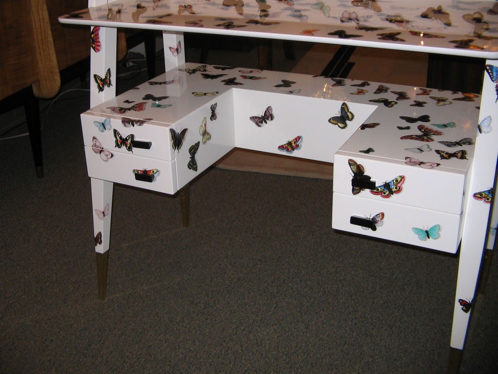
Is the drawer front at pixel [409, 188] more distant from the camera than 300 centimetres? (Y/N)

N

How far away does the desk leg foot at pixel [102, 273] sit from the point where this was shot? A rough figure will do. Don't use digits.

two hundred forty-eight centimetres

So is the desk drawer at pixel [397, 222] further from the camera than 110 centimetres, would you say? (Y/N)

Y

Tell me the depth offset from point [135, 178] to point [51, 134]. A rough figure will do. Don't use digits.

one hundred fifty-nine centimetres

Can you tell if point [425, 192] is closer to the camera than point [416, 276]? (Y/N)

Y

